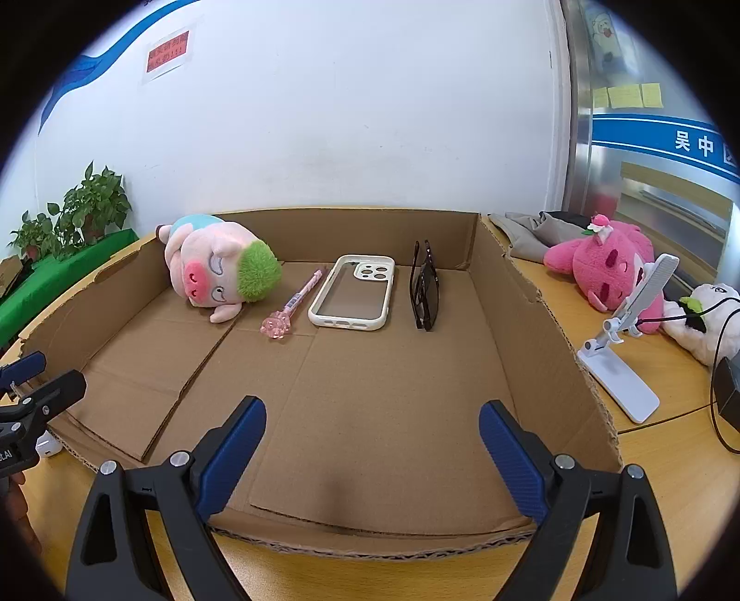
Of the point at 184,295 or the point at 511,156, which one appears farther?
the point at 511,156

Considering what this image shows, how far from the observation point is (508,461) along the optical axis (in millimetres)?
78

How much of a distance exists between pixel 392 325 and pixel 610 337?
211 millimetres

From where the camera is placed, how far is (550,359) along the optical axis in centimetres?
14.4

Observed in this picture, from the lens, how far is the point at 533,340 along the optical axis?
0.560 ft

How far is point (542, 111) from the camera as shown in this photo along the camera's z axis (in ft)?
1.92

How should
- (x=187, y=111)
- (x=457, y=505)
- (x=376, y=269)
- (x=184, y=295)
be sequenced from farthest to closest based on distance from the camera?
(x=187, y=111)
(x=376, y=269)
(x=184, y=295)
(x=457, y=505)

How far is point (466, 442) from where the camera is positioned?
16.5cm

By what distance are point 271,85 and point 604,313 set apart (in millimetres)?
1010

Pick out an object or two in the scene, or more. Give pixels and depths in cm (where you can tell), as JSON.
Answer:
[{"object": "white phone stand", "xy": [620, 370]}, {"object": "plush pig", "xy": [218, 273], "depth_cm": 24.8}, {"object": "white plush toy", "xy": [708, 319]}, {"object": "pink pen", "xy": [292, 308], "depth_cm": 28.1}, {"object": "pink plush toy", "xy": [601, 264], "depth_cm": 29.5}, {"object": "cardboard box", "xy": [523, 333], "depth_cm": 18.7}]

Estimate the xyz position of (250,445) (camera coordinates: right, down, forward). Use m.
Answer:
(-0.044, 0.045, 0.089)

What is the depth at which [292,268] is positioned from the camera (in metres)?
0.39

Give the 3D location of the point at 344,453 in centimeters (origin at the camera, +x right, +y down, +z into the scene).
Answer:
(-1.7, 8.1, 15.9)

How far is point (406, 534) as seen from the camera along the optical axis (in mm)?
117

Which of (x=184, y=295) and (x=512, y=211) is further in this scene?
(x=512, y=211)

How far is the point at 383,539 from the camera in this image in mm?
112

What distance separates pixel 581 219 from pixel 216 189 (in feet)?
3.82

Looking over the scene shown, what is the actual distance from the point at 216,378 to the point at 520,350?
0.24 metres
